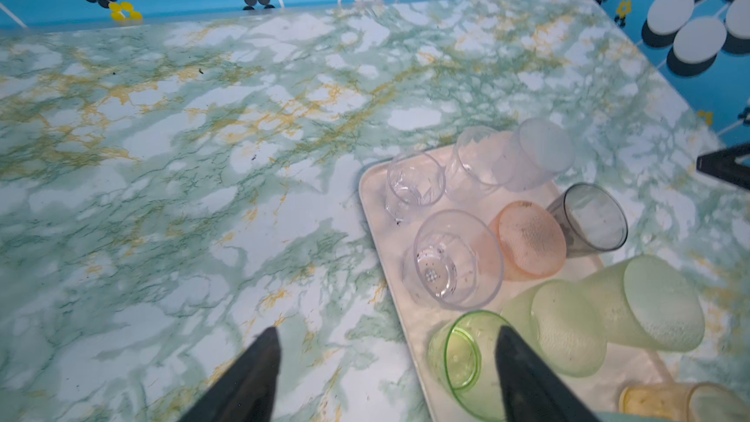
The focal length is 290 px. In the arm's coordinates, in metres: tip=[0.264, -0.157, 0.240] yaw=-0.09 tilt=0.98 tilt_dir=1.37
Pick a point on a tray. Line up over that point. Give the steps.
Tray: at (630, 365)
Spot straight below the gripper: (345, 346)
Error right in the image ≈ 0.318 m
Error up in the image ≈ -0.021 m
Image right, in the arm's axes = (cos(yaw), sin(yaw)) = (cos(-0.09), sin(-0.09)) = (0.996, -0.090)
Image up, in the arm's axes = (-sin(yaw), cos(yaw)) = (0.090, 0.996)
Move = error right * image right + error up * image up = 0.318 * (0.996, -0.090) + (-0.021) * (0.090, 0.996) = (0.315, -0.050) m
Goal = tip + move = (0.264, -0.157) + (0.315, -0.050) = (0.579, -0.207) m
Distance to move = sqrt(0.315^2 + (-0.050)^2) = 0.319 m
Lined up before the move (within 0.02 m)? 0.319 >= 0.02, so no
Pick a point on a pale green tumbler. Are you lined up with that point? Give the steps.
Pale green tumbler: at (645, 300)
Spot straight below the gripper: (345, 346)
Error right in the image ≈ 0.254 m
Error up in the image ≈ 0.030 m
Image right, in the arm's axes = (cos(yaw), sin(yaw)) = (cos(-0.09), sin(-0.09)) = (0.996, -0.090)
Image up, in the arm's axes = (-sin(yaw), cos(yaw)) = (0.090, 0.996)
Move = error right * image right + error up * image up = 0.254 * (0.996, -0.090) + 0.030 * (0.090, 0.996) = (0.256, 0.007) m
Goal = tip + move = (0.264, -0.157) + (0.256, 0.007) = (0.520, -0.150) m
Distance to move = sqrt(0.256^2 + 0.007^2) = 0.256 m
Lined up (within 0.02 m)? 0.256 >= 0.02, so no
